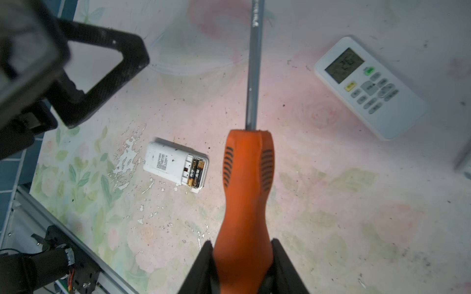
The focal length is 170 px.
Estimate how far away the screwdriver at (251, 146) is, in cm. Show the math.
True size: about 2.0 cm
Opposite edges: (225, 146), (273, 147)
Size in the image = sqrt((273 - 225)^2 + (147 - 146)^2) = 48 px
Depth = focal length * true size / size in the image = 170 * 2.0 / 48 = 7.1 cm
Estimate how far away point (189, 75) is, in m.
0.315
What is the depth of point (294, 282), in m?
0.065
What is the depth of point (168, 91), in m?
0.330
